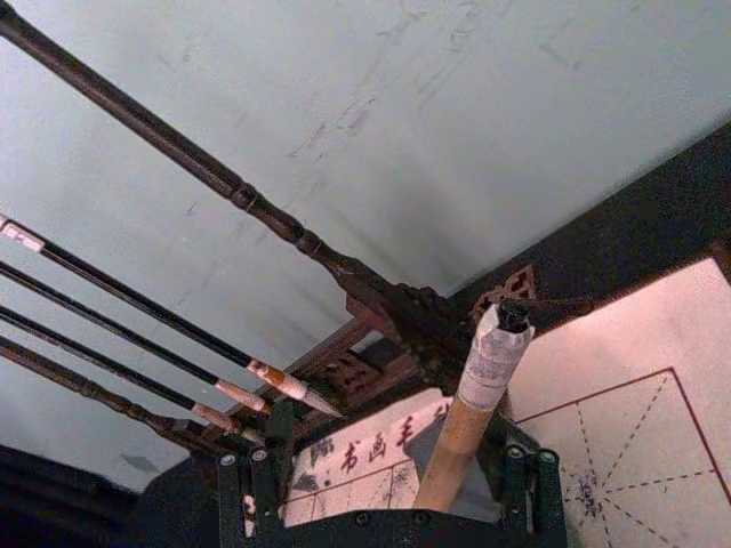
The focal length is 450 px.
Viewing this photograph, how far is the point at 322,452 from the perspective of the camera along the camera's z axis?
16.58 inches

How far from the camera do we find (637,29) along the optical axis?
251 millimetres

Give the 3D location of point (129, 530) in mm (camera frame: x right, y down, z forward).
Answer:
(-413, 454, 789)

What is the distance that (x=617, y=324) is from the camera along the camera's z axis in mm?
252

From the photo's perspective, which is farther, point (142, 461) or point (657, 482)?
point (142, 461)

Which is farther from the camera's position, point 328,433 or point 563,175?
point 328,433

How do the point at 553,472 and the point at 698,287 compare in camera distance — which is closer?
the point at 553,472

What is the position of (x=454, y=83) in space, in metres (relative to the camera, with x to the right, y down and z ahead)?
(0.058, -0.121, 0.284)

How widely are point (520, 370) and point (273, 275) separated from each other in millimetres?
238

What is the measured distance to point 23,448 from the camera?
0.818m

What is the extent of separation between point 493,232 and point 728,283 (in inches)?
6.52

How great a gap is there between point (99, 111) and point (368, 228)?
0.717ft

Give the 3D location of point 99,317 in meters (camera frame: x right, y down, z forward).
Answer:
(-0.168, 0.028, 0.285)

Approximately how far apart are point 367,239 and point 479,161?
0.368 ft

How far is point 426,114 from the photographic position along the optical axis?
0.985 ft

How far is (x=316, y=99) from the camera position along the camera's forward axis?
0.301 m

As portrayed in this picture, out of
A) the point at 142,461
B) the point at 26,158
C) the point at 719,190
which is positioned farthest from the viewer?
the point at 142,461

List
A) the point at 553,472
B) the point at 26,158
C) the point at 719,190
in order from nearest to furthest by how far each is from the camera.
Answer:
the point at 553,472, the point at 719,190, the point at 26,158

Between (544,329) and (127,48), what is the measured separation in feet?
1.079

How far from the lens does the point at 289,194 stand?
1.175 feet

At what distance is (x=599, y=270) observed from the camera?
288 mm

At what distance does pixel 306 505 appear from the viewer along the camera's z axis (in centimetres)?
39.7

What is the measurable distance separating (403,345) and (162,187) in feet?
0.811
